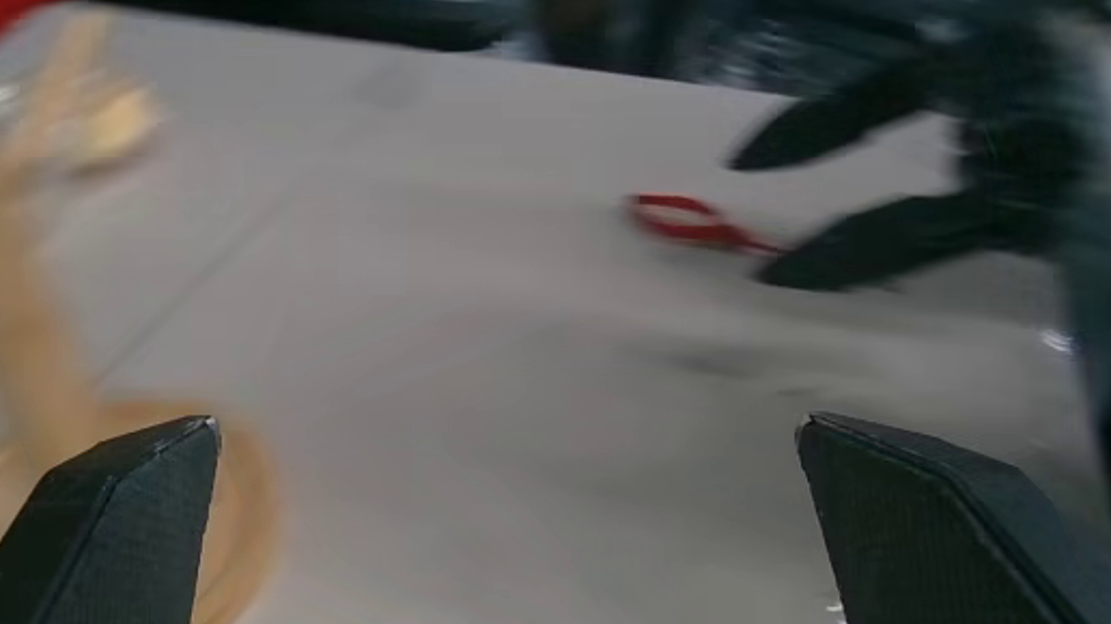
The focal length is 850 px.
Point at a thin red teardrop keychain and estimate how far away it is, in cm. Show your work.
Position in the image: (690, 218)
Endpoints: (628, 206), (760, 237)
Size in the image = sqrt((760 - 628)**2 + (237 - 206)**2) = 136 px
Physical size ~ 7.2 cm
Distance from the camera = focal length * physical size / size in the image = 850 * 7.2 / 136 = 45.0 cm
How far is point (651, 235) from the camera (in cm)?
44.5
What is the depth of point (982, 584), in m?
0.068
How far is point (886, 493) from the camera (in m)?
0.082
